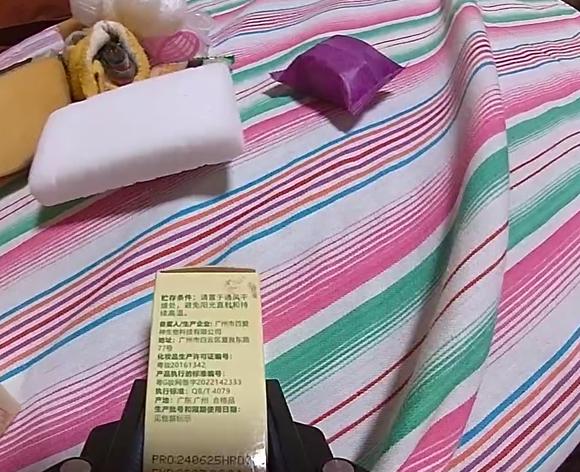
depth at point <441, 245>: 0.151 m.
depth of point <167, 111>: 0.161 m.
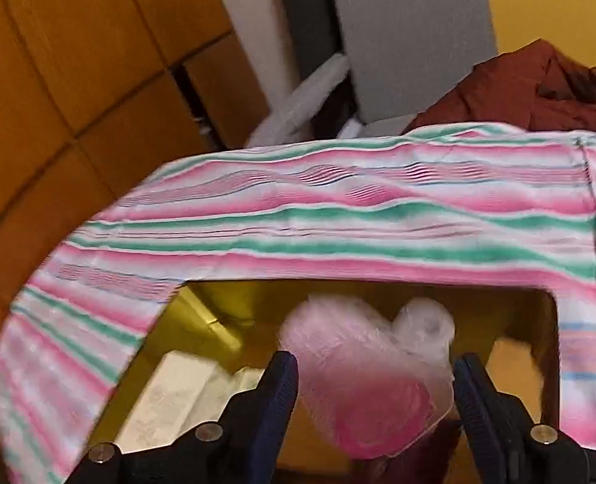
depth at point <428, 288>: 0.187 m.
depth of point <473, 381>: 0.089 m.
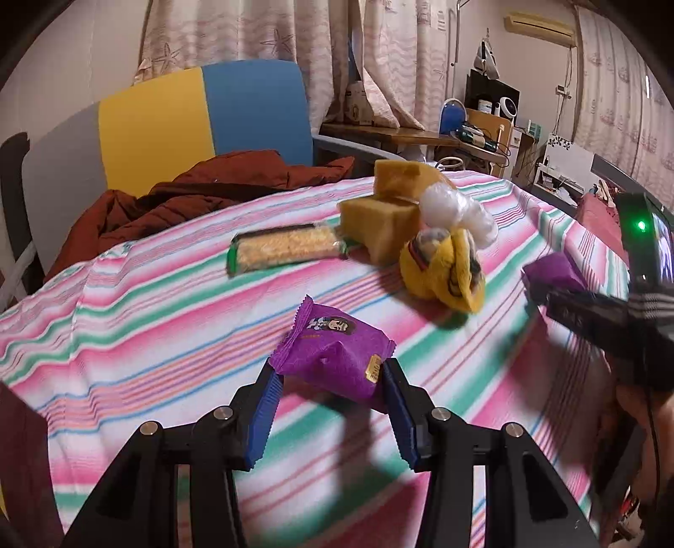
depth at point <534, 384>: 0.130 m.
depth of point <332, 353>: 0.104 m.
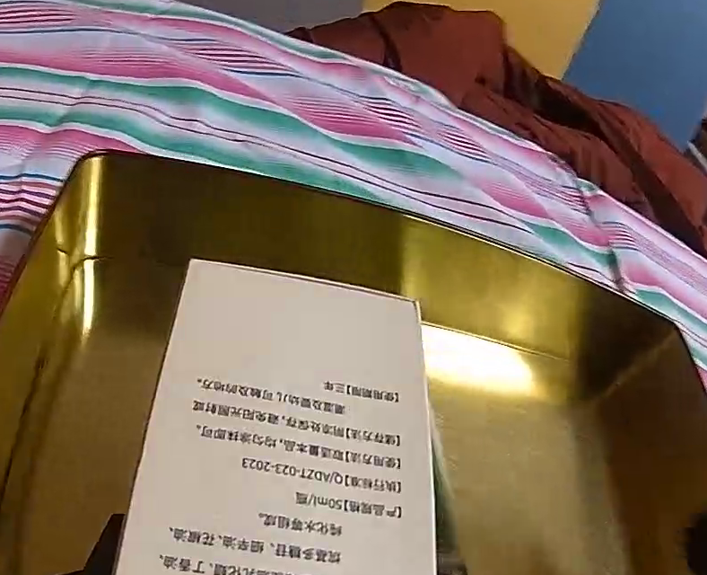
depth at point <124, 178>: 0.167 m.
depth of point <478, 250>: 0.211 m.
